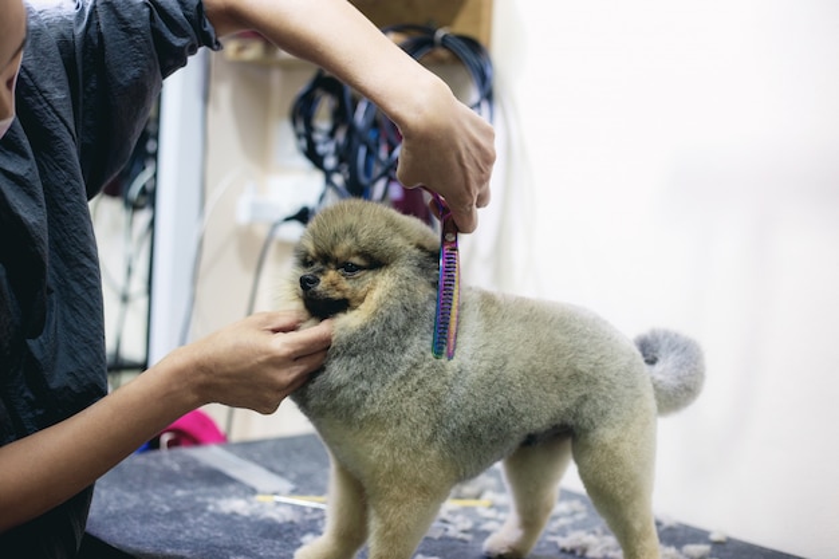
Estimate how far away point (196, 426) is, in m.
1.513
